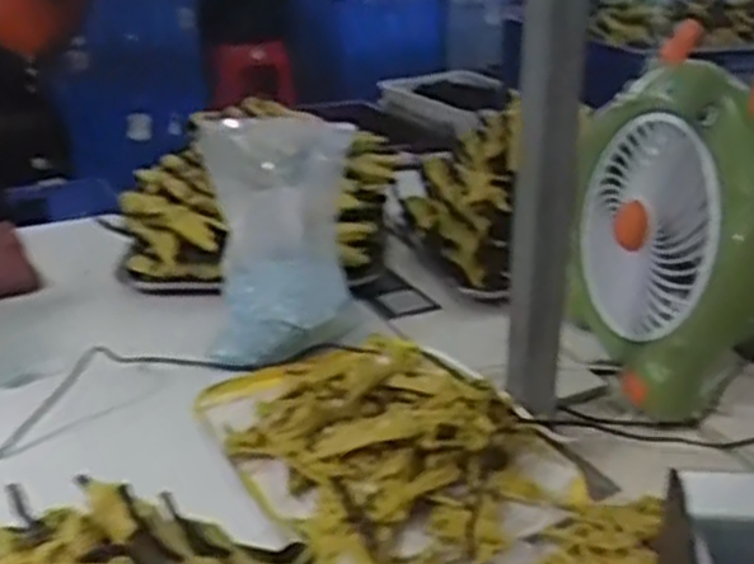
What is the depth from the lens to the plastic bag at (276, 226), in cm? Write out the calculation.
Edge pixels: (271, 116), (279, 361)
Physical span parallel to the image plane ≈ 19.7 cm
Span in pixels = √((279 − 271)² + (361 − 116)²) = 245 px
Focal length ≈ 930 px
Distance = focal length × physical span / span in pixels = 930 × 19.7 / 245 = 74.8 cm
